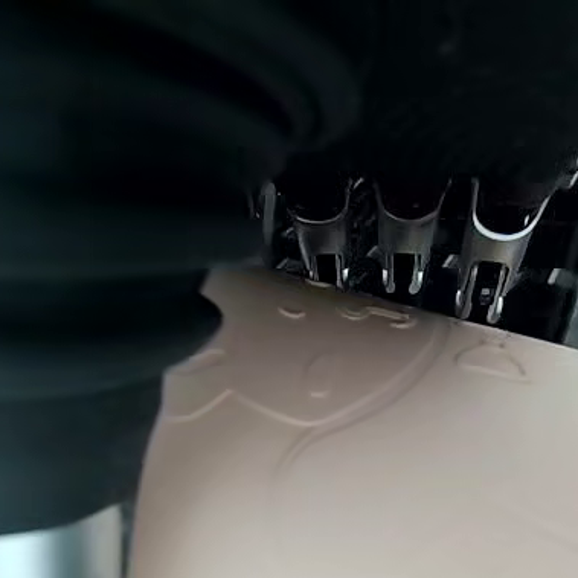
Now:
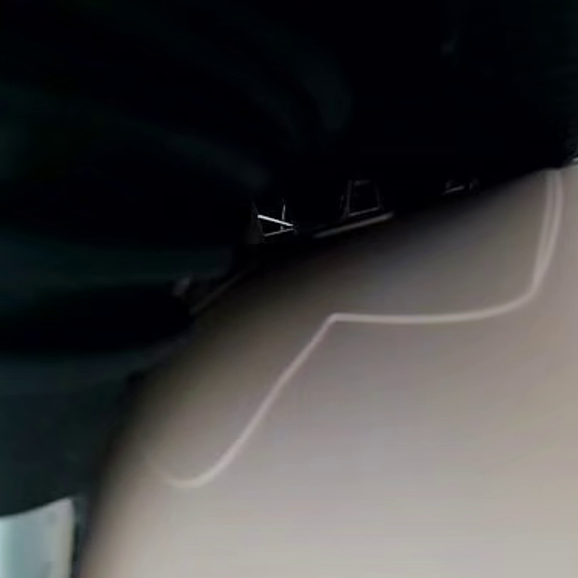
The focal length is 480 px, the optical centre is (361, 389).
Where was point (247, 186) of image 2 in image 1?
on the gripper
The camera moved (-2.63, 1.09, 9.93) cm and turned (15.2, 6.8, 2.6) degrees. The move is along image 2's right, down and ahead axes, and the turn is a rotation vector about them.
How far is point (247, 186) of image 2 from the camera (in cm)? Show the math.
In image 1: it moves with the camera, so can't triangulate
Estimated depth ≈ 6.2 cm
